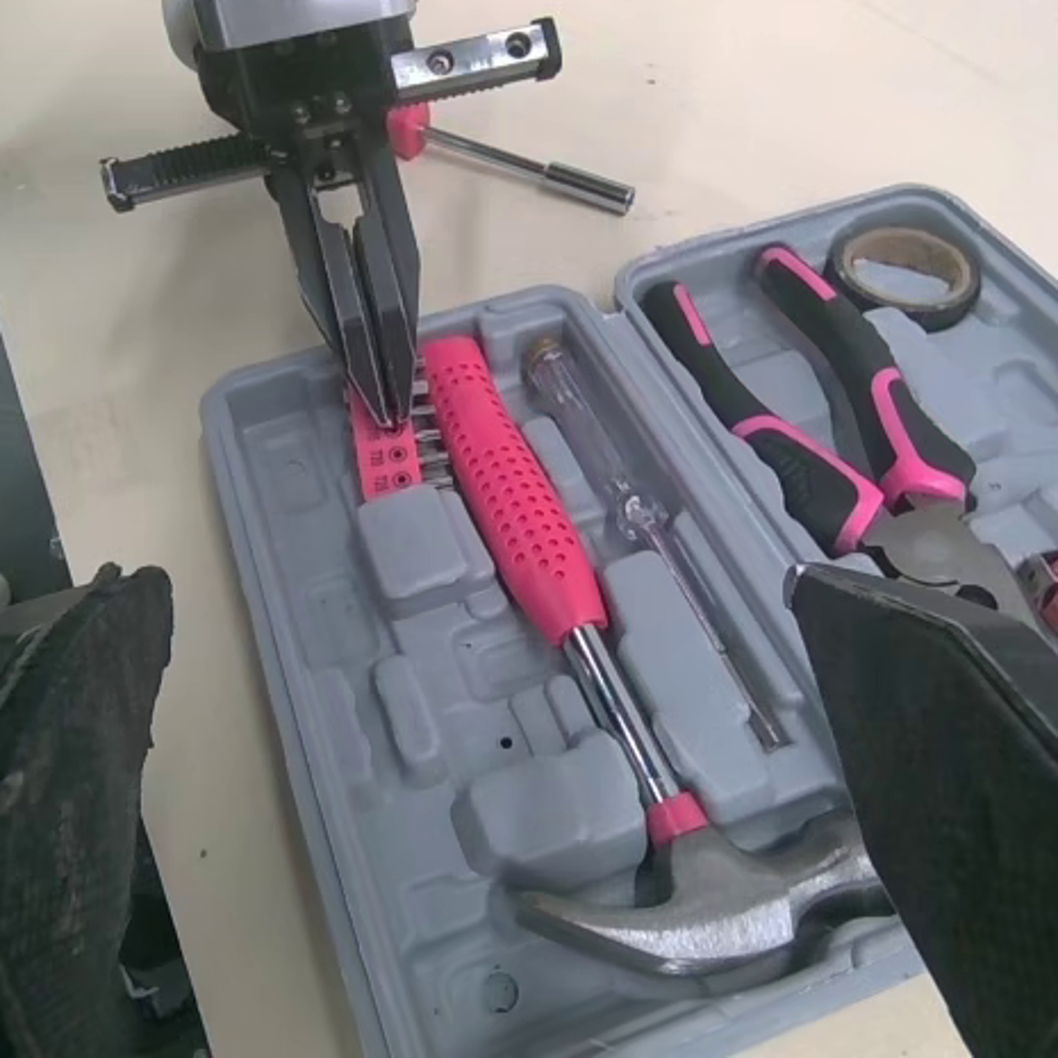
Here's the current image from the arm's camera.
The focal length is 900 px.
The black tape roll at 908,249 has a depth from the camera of 28.5 centimeters.
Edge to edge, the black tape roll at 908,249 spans 4.4 centimeters.
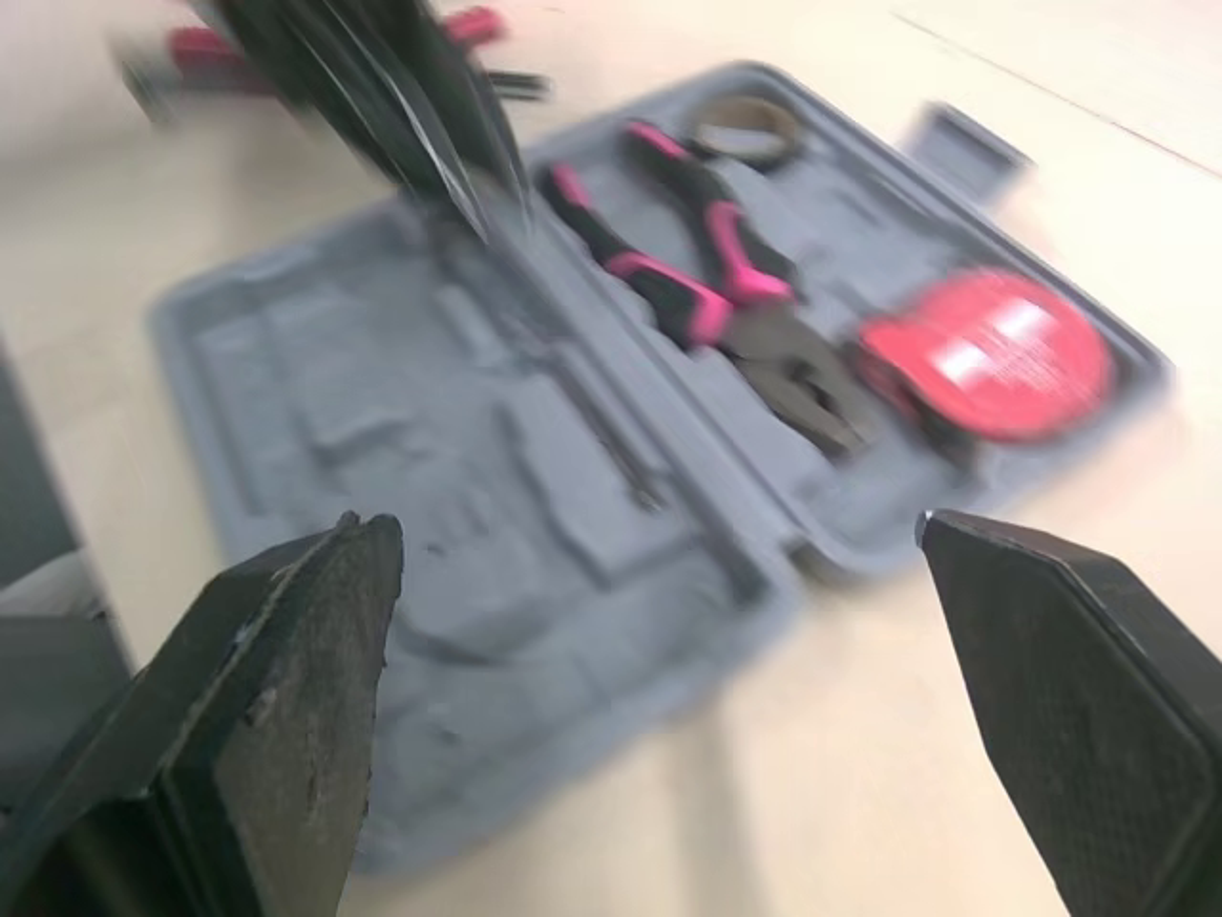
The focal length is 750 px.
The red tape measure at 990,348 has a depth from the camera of 21.4 centimeters.
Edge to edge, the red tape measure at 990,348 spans 6.3 centimeters.
